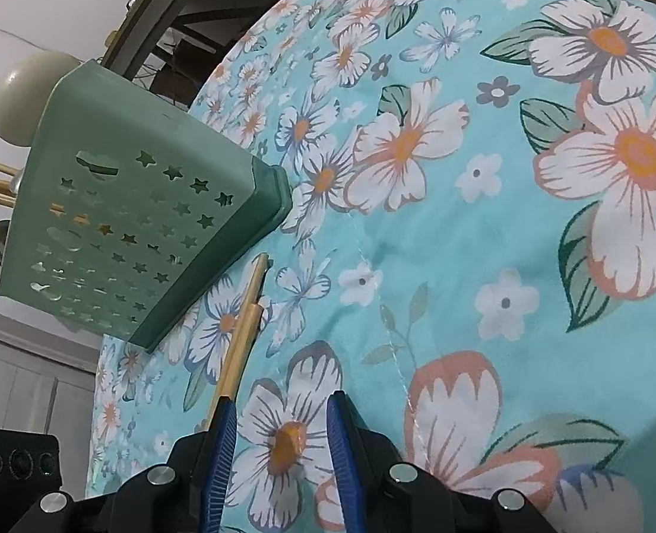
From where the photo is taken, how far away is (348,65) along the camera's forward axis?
21.1 cm

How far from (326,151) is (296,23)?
0.265 metres

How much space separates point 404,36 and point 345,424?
0.200 metres

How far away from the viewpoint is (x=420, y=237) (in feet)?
0.398

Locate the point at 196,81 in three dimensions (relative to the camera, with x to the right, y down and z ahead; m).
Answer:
(-0.547, -0.849, 1.408)

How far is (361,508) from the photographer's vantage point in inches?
2.62

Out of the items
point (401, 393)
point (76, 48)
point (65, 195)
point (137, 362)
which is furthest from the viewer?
point (76, 48)

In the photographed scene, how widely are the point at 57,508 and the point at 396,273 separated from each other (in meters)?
0.119

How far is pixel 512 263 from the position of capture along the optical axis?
0.093 metres

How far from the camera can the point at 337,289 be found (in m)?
0.140

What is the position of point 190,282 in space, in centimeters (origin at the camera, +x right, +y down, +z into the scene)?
(-8.9, 0.9, 22.6)

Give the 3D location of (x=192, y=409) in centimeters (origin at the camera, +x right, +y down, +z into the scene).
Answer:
(-7.4, 7.8, 18.0)

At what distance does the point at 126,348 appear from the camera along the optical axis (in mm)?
310

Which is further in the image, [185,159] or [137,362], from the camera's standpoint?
[137,362]

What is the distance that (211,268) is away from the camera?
22.0cm

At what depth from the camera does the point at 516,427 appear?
74 mm

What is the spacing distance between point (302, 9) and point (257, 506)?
18.15 inches

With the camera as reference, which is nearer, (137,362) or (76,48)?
(137,362)

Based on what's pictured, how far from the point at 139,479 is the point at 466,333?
0.092 m

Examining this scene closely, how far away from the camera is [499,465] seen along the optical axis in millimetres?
72

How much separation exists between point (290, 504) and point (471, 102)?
0.540ft

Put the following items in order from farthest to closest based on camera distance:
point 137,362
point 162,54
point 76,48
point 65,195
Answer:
1. point 76,48
2. point 162,54
3. point 137,362
4. point 65,195

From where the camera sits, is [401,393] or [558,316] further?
[401,393]
